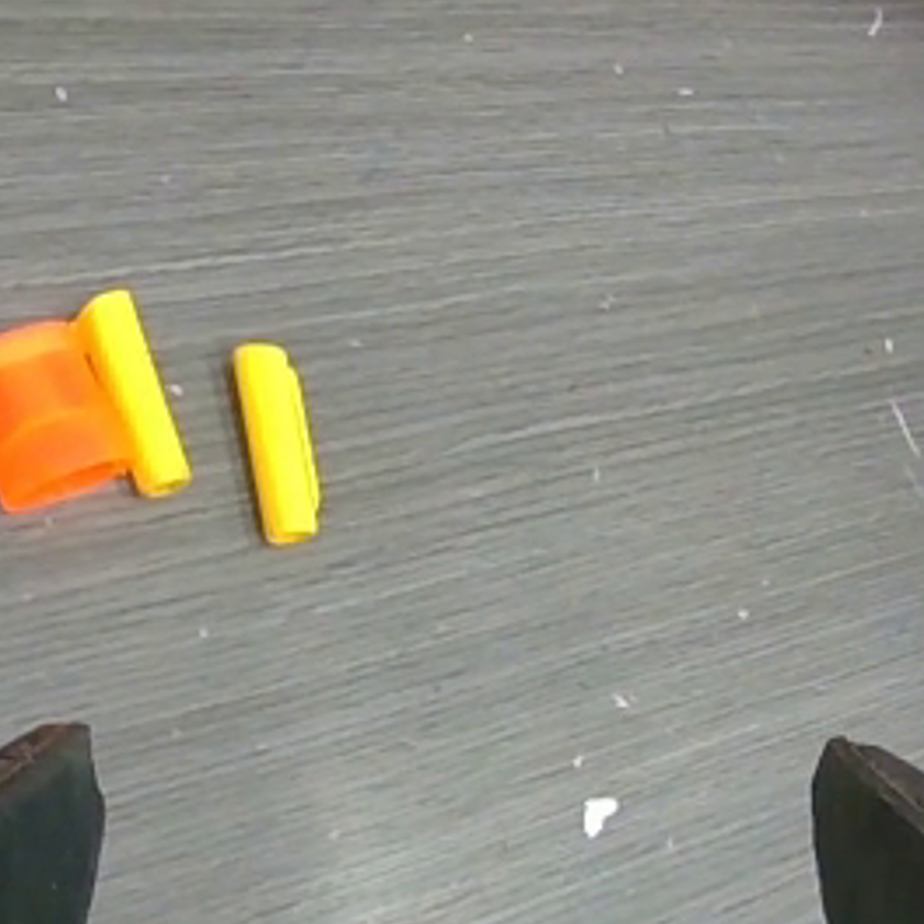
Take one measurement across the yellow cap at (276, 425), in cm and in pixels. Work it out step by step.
Real size ≈ 4.3 cm
Opposite edges: (261, 345), (298, 541)
Apparent size = √((298 − 261)² + (541 − 345)²) = 199 px
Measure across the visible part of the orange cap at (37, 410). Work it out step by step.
Real size ≈ 3.3 cm
Opposite edges: (4, 335), (74, 495)
Apparent size = √((74 − 4)² + (495 − 335)²) = 175 px
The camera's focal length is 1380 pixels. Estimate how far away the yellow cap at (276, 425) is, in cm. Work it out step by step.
Distance = focal length × real size / apparent size = 1380 × 4.3 / 199 = 29.8 cm
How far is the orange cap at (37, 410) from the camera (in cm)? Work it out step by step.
Distance = focal length × real size / apparent size = 1380 × 3.3 / 175 = 26.0 cm
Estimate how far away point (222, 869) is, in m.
0.269
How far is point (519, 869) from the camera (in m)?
0.297
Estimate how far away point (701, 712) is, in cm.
32.9
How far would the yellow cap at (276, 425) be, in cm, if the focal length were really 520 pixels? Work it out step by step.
Distance = focal length × real size / apparent size = 520 × 4.3 / 199 = 11.2 cm
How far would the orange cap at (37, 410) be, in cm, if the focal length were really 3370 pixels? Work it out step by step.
Distance = focal length × real size / apparent size = 3370 × 3.3 / 175 = 63.5 cm
